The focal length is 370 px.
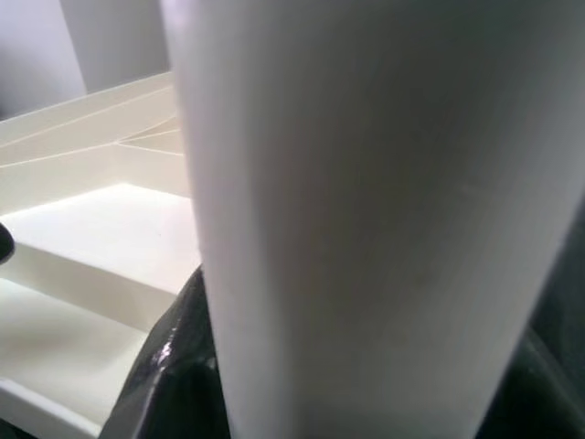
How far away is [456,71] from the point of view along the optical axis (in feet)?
0.139

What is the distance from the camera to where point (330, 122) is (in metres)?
0.045

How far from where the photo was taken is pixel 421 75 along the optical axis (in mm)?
42

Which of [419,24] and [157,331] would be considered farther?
[157,331]

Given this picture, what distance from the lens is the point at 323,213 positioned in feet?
0.162

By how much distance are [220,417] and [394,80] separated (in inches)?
2.24

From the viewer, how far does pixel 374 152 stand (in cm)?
4.6

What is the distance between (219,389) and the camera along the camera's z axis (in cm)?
6.0

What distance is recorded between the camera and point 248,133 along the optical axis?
1.93 inches

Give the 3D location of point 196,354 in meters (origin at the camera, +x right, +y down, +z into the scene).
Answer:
(-0.015, 0.022, 0.058)

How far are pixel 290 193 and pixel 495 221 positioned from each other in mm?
29

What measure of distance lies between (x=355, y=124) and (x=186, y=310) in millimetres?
40

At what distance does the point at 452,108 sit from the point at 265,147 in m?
0.023

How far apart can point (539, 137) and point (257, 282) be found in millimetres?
43

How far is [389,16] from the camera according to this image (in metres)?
0.041

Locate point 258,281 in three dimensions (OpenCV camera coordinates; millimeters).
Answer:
(-5, 10, 56)

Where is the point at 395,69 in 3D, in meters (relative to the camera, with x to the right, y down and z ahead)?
(0.012, -0.017, 0.042)

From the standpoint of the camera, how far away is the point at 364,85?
0.043 meters

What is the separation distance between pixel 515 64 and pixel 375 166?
0.020 m
